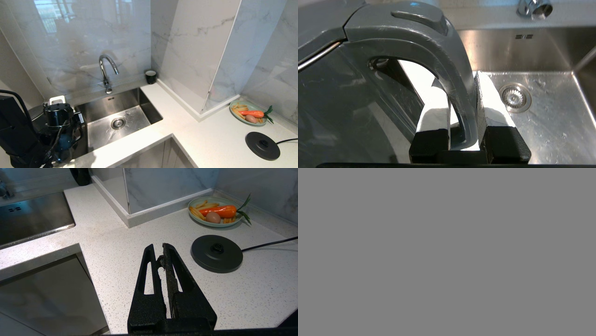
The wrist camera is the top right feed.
Q: Work out how far the spot at pixel (x=471, y=46) is from the camera's viewpoint.
A: 467 mm from the camera.
Q: Which one is deeper in the image, the spot at pixel (x=543, y=150) or the spot at pixel (x=522, y=106)?
A: The spot at pixel (x=522, y=106) is the farther one.
Q: Give an estimate of the distance between the spot at pixel (x=535, y=30) and the spot at pixel (x=539, y=118).
A: Best guess: 283 mm.
Q: i need the depth for the spot at pixel (x=535, y=30)
A: It's roughly 415 mm from the lens.
Q: need distance the spot at pixel (x=543, y=150) to the spot at pixel (x=471, y=46)
A: Looks like 386 mm.
